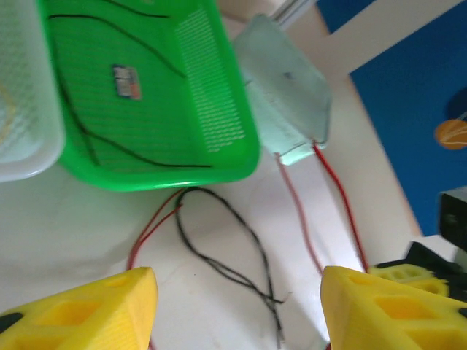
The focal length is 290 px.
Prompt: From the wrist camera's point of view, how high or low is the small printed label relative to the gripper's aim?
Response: up 22 mm

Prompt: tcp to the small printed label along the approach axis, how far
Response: 362 mm

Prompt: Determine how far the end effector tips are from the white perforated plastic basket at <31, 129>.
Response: 229 mm

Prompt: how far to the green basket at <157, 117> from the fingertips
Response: 371 mm

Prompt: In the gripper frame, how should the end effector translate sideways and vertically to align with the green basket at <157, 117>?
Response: left 117 mm; down 35 mm

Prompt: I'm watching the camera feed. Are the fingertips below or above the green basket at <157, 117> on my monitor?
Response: below

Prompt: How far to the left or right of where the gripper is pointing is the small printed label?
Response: left 160 mm

